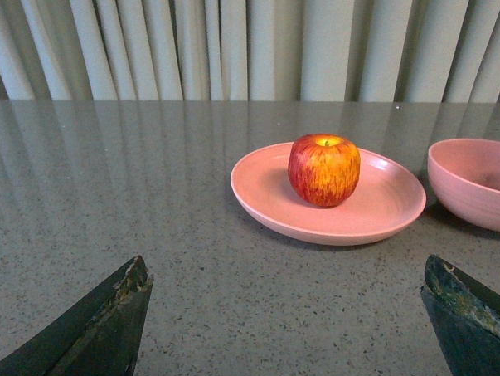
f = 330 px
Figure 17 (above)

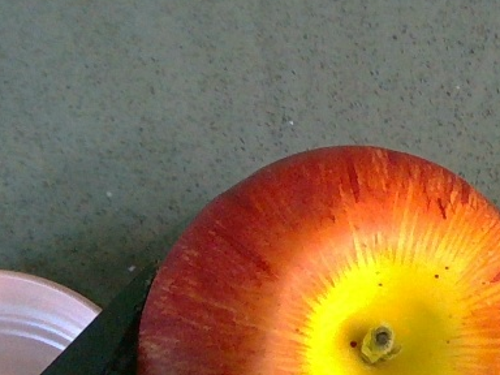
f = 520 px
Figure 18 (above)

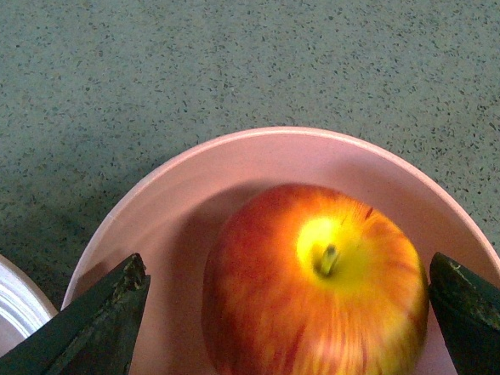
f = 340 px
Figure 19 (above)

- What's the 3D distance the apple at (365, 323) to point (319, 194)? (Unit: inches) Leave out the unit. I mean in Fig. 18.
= 0.7
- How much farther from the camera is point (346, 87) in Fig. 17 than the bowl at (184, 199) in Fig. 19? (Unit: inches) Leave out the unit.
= 23.4
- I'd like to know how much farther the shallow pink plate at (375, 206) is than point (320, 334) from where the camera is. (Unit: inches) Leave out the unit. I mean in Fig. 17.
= 4.8
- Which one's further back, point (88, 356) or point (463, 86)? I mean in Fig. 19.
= point (463, 86)
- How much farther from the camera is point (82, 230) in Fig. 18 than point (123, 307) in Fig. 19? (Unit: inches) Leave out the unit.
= 7.2
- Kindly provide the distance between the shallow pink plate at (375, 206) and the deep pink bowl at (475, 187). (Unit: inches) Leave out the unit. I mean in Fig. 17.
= 3.5
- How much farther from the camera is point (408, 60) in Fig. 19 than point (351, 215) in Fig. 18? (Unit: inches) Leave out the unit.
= 5.6
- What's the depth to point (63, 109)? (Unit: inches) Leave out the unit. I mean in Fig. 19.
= 7.4
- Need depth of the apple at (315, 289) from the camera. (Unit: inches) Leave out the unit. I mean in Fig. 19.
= 3.4
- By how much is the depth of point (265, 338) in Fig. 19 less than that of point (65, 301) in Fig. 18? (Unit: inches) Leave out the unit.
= 5.3
